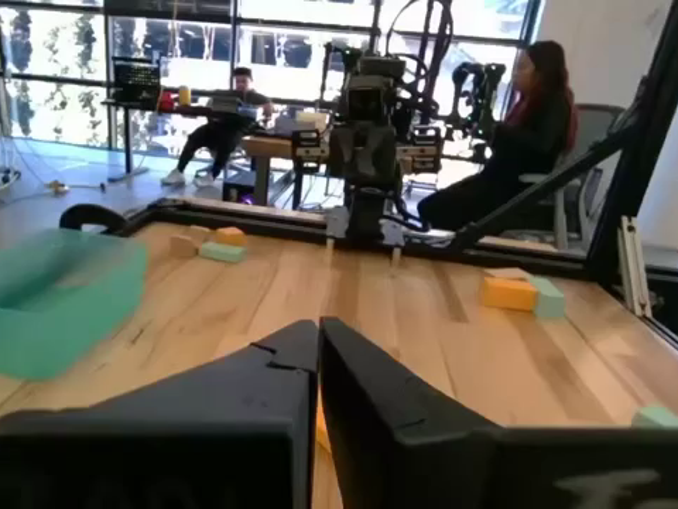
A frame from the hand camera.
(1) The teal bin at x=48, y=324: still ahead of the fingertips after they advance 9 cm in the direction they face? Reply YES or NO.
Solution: YES
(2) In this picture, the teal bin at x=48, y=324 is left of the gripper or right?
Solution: Left
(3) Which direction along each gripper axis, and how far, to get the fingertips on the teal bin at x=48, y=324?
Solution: 18.5 cm to the left, 11.2 cm down, 21.5 cm forward
